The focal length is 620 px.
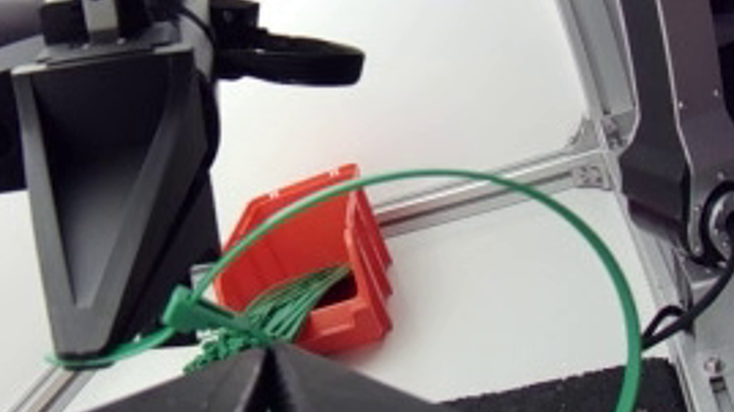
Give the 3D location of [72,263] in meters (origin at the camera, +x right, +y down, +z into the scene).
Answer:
(-0.060, 0.012, 0.116)

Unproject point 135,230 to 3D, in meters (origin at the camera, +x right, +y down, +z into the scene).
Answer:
(-0.047, 0.005, 0.121)

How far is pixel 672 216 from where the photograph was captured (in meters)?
0.335

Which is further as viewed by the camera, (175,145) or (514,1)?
(514,1)

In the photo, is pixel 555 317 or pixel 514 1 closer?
pixel 555 317

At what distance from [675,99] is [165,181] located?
0.939ft

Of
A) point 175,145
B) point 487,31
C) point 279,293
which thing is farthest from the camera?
point 487,31

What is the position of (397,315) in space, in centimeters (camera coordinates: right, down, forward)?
(3.3, 11.3, 63.8)

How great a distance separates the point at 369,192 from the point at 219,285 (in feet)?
1.012

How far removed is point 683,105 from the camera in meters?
0.310

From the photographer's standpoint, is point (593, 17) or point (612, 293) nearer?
point (612, 293)

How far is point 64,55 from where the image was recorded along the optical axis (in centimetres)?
14.3

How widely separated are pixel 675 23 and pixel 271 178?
64.8 centimetres

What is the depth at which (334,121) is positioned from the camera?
810 mm

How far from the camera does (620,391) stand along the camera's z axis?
15.27 inches

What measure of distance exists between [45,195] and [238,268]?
20.56 inches

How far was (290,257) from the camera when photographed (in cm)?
75.5

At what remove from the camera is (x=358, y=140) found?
81.5 cm

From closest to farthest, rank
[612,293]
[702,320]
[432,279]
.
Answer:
[702,320] < [612,293] < [432,279]

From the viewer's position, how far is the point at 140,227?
12.2cm

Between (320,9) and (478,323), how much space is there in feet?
1.407

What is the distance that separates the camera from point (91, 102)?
5.60 inches

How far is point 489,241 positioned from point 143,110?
1.985ft
